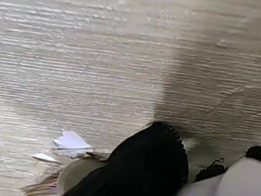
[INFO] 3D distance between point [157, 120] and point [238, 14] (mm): 49
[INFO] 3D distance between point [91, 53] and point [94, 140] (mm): 48
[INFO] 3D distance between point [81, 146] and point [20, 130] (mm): 22
